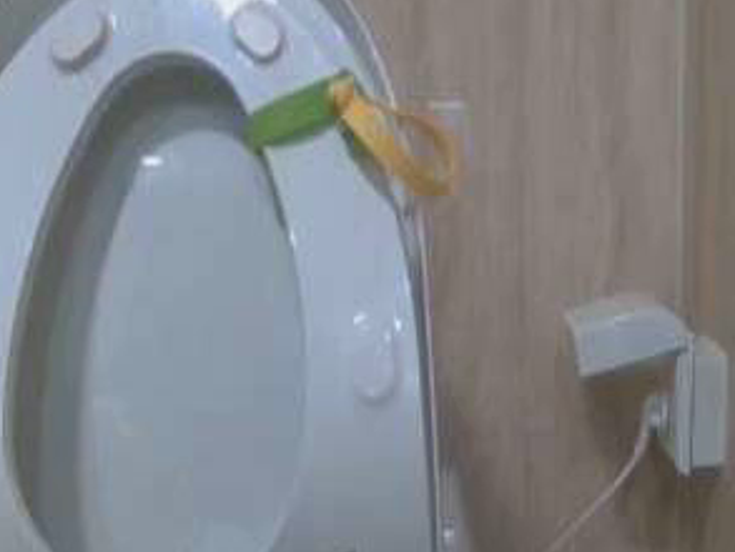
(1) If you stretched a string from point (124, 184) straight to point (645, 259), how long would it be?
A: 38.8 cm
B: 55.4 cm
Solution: B
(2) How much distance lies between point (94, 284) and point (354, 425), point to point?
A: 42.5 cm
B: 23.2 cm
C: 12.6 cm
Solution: B
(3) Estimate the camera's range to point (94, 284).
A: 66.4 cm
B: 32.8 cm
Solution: A
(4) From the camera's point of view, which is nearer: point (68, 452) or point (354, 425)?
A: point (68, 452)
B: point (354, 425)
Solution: B
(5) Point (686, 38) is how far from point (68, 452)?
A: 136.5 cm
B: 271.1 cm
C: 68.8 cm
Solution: C
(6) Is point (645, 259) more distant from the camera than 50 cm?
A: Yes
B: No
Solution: A
